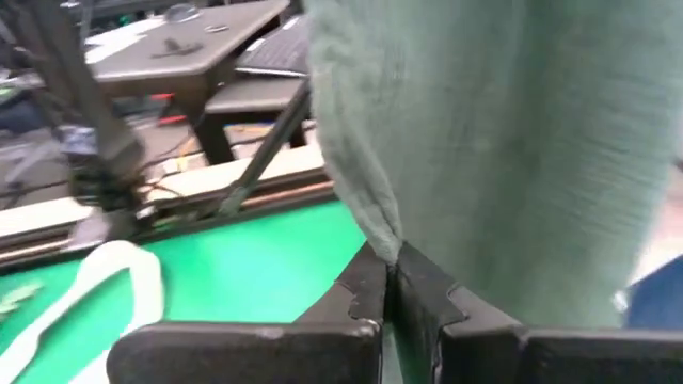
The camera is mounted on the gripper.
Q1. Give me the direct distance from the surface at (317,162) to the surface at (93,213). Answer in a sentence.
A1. The distance is about 0.353 metres.

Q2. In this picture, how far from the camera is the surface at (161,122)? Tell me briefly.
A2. 2.634 metres.

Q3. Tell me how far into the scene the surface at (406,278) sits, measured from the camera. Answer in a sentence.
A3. I'd say 0.079 metres.

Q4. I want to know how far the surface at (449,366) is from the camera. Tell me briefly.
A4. Roughly 0.055 metres.

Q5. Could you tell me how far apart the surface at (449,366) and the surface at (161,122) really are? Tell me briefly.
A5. approx 3.002 metres

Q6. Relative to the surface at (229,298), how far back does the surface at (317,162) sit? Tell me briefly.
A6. By about 0.183 metres.

